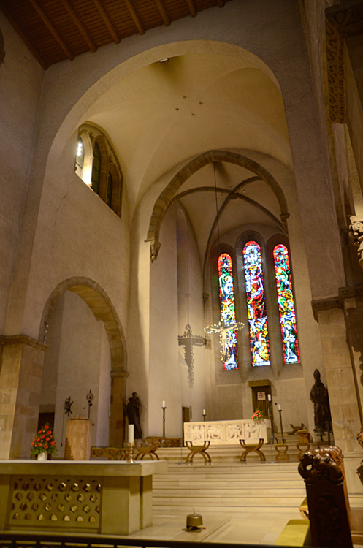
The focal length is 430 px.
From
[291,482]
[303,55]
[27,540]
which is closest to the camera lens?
[27,540]

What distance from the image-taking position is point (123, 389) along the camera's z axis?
12766 mm

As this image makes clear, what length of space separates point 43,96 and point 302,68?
6.49 meters

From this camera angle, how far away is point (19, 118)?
1008 centimetres

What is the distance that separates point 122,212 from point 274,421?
30.8ft

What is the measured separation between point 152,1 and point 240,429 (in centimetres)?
1069

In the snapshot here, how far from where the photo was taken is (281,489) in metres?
6.93

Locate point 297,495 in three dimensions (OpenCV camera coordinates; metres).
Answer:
(1.81, 3.44, 6.71)

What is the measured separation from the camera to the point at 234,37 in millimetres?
9664

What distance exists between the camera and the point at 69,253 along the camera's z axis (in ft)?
35.0

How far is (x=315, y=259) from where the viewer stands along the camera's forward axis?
7.48m

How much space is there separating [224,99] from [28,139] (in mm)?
5704

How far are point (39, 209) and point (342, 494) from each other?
874 cm

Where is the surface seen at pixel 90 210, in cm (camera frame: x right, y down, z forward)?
(-252, -176, 1198)

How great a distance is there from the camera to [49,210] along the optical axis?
32.8ft

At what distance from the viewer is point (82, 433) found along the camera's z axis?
25.1 ft

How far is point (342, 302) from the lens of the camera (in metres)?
6.98

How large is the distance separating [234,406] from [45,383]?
25.6ft

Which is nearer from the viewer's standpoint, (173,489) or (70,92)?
(173,489)

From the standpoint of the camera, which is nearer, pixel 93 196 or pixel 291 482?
pixel 291 482

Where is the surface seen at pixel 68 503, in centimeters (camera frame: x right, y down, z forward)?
(-118, 239, 449)

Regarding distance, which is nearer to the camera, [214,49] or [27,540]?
[27,540]

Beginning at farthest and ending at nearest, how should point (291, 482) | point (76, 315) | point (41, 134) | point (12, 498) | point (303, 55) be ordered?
point (76, 315) > point (41, 134) > point (303, 55) > point (291, 482) > point (12, 498)
